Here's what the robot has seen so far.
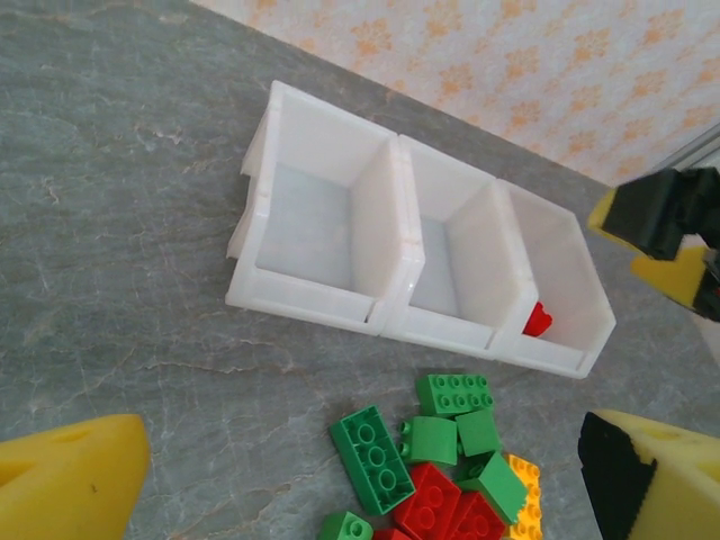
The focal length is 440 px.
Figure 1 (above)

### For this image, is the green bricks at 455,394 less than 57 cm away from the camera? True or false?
True.

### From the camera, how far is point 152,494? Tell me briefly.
Along the camera's viewing axis, point 152,494 is 24 cm out.

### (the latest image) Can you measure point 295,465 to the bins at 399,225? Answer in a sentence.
Going straight from point 295,465 to the bins at 399,225 covers 19 cm.

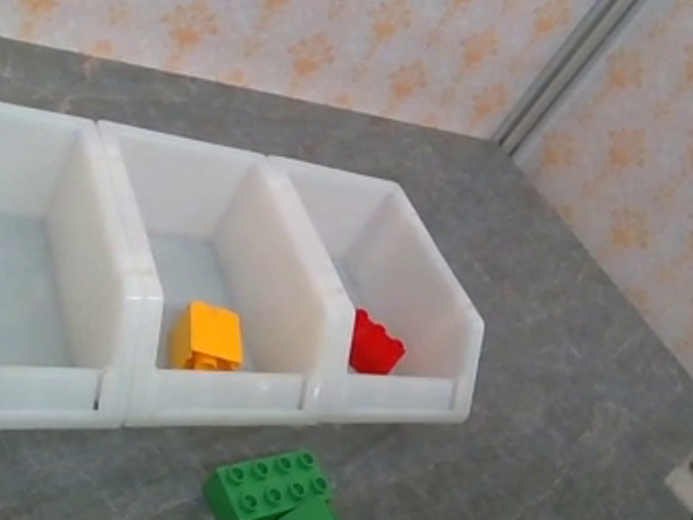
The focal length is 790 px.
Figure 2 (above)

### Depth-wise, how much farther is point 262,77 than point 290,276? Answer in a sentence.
Seen from the camera, point 262,77 lies further off than point 290,276 by about 33 cm.

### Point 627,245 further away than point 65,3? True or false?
True.

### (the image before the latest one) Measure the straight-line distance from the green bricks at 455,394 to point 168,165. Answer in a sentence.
The straight-line distance between the green bricks at 455,394 and point 168,165 is 30 cm.

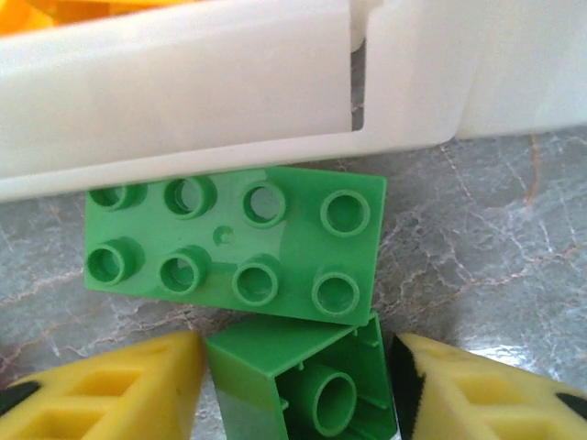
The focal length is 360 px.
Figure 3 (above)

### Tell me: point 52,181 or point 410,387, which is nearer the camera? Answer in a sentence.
Comparing point 52,181 and point 410,387, the smaller distance from the camera belongs to point 52,181.

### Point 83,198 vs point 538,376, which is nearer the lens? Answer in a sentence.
Comparing point 83,198 and point 538,376, the smaller distance from the camera belongs to point 538,376.

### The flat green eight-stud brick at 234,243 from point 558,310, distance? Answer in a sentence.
The direct distance between the flat green eight-stud brick at 234,243 and point 558,310 works out to 8 cm.

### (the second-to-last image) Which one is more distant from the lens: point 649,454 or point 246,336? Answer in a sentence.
Comparing how far point 649,454 and point 246,336 are from the camera, the farther is point 649,454.

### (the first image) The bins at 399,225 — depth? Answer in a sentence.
The range from the camera to the bins at 399,225 is 34 cm.

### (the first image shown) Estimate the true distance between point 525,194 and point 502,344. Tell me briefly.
The straight-line distance between point 525,194 and point 502,344 is 17 cm.

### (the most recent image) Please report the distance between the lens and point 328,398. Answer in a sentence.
From where the picture was taken, point 328,398 is about 8 cm away.

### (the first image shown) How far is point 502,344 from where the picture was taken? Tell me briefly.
Point 502,344 appears at a camera distance of 39 cm.

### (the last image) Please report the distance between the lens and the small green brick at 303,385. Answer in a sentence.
The estimated depth of the small green brick at 303,385 from the camera is 8 cm.

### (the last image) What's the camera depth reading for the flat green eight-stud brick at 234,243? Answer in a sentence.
The z-distance from the camera to the flat green eight-stud brick at 234,243 is 8 cm.

